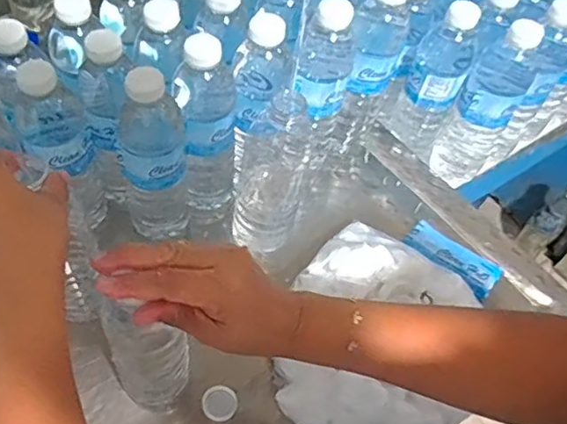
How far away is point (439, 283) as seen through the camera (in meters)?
0.559

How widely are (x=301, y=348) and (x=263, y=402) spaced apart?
0.169 m

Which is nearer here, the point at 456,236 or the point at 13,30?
the point at 13,30

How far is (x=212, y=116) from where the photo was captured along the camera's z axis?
0.523m

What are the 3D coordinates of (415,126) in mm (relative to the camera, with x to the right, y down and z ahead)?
(157, -101, 722)

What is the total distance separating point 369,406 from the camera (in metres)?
0.487

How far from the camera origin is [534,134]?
799mm

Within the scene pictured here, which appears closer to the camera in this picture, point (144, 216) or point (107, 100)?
point (107, 100)

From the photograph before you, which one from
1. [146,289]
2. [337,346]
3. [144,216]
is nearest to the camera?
[146,289]

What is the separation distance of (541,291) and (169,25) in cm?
45.5

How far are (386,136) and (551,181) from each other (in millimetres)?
1115

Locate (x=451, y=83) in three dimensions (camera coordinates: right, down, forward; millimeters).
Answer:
(178, -136, 651)

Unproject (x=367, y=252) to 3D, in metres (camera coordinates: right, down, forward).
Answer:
(0.080, 0.040, 0.565)

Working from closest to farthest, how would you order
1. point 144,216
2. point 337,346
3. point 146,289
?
point 146,289 < point 337,346 < point 144,216

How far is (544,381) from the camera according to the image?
375mm

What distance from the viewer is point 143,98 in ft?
1.496

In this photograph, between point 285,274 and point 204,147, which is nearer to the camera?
point 204,147

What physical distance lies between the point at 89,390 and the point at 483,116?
0.502 metres

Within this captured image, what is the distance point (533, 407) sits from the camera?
38.7cm

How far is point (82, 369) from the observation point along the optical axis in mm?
499

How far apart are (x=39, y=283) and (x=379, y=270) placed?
1.108ft

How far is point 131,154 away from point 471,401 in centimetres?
33.2

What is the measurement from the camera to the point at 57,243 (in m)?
0.342
